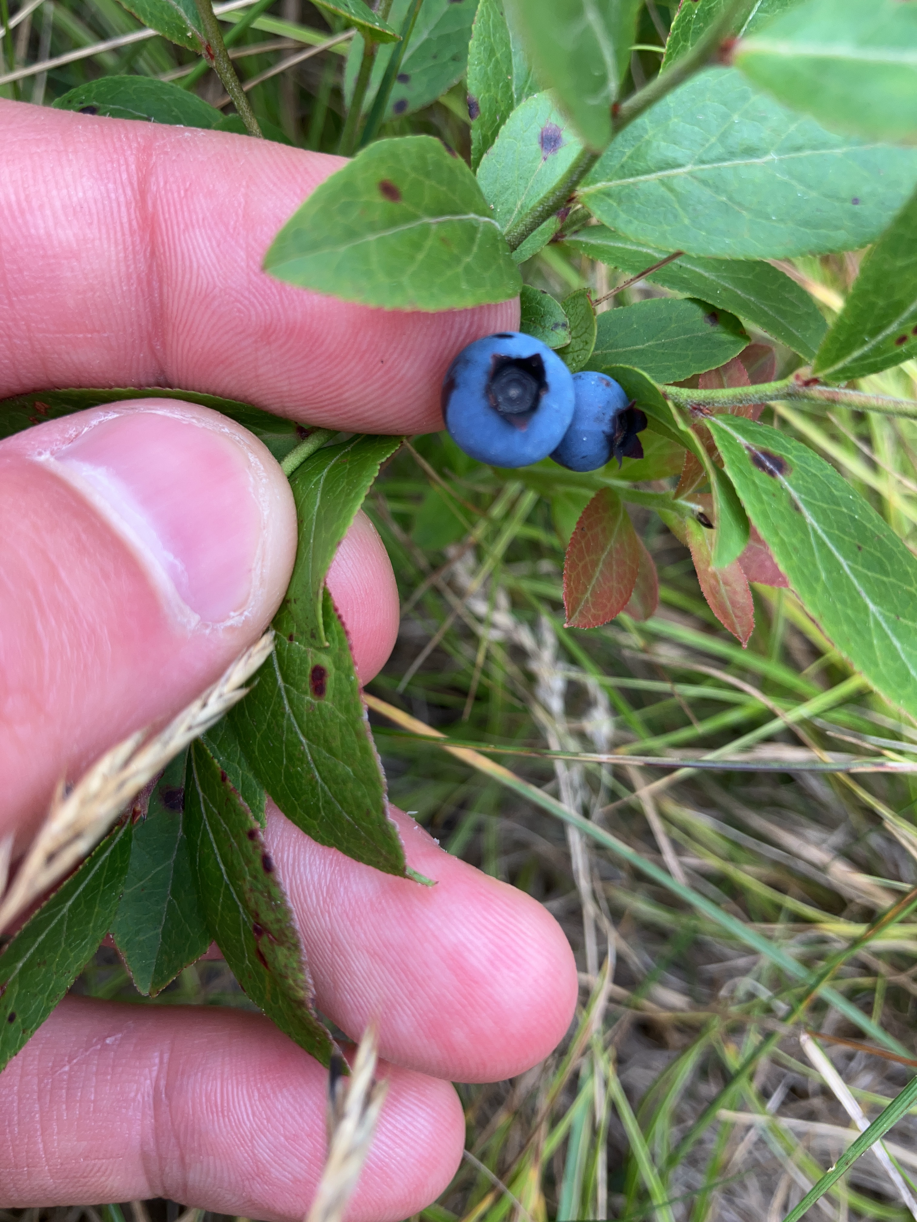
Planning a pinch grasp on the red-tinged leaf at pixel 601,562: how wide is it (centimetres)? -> about 0.5 centimetres
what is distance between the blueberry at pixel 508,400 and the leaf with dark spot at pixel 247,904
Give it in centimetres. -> about 3.7 centimetres
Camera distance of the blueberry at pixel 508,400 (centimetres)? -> about 6.8 centimetres
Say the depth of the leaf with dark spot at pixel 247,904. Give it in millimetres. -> about 78 millimetres
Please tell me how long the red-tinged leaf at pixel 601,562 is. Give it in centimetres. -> about 1.0 centimetres
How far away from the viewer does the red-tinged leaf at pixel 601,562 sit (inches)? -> about 3.4 inches
